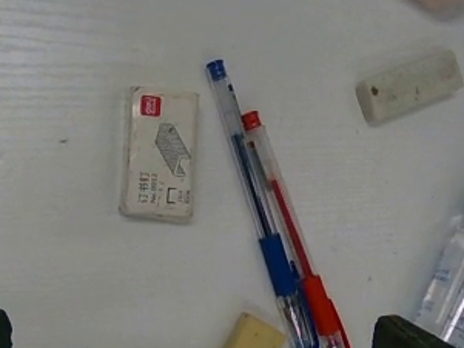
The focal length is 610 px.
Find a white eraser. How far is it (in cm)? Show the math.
Location: (158, 153)
Opposite edges: (155, 218), (165, 91)
Size in pixels = sqrt((165 - 155)^2 + (218 - 91)^2) = 127 px
Physical size: about 5.4 cm
Distance = focal length * physical size / size in pixels = 610 * 5.4 / 127 = 25.9 cm
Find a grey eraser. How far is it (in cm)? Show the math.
Location: (409, 85)
Opposite edges: (402, 66), (418, 108)
Size in pixels = sqrt((418 - 402)^2 + (108 - 66)^2) = 45 px
Physical size: about 2.2 cm
Distance = focal length * physical size / size in pixels = 610 * 2.2 / 45 = 29.8 cm
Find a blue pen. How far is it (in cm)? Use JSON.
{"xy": [258, 214], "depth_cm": 28.4}
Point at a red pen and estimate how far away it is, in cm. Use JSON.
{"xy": [296, 254], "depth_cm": 29.0}
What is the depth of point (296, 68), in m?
0.289
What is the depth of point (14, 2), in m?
0.251
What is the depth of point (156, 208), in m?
0.259
